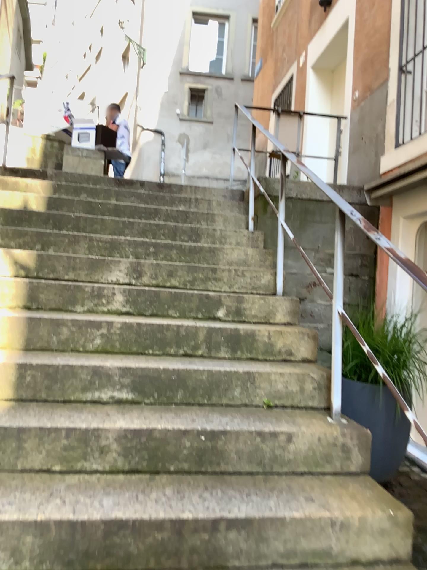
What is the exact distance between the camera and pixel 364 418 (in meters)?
2.84

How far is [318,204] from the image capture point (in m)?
4.20

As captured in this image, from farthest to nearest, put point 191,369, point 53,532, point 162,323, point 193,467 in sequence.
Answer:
1. point 162,323
2. point 191,369
3. point 193,467
4. point 53,532

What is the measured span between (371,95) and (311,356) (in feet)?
10.2

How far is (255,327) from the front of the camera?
2621 mm

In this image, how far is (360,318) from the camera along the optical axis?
318 centimetres

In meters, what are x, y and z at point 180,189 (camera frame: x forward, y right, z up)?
(4.56, -0.33, 0.91)

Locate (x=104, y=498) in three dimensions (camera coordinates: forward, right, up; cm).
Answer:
(152, -35, -69)

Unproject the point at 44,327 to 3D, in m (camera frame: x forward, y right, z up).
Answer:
(2.31, -0.83, -0.22)

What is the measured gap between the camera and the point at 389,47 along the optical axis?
4.27 metres

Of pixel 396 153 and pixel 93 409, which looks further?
pixel 396 153

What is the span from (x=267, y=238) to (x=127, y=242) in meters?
1.21

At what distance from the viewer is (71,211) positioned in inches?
148

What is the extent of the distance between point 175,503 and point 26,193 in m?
3.26

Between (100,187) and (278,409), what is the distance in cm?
308

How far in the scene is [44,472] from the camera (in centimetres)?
166

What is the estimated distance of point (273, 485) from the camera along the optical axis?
1709 millimetres

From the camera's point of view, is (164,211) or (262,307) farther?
(164,211)

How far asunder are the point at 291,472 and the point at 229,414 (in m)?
0.34

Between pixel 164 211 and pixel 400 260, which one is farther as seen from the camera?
pixel 164 211

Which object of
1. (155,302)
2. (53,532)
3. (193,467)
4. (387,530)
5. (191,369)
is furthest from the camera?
(155,302)

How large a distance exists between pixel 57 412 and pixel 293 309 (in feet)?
4.99

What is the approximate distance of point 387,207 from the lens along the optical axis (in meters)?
3.98
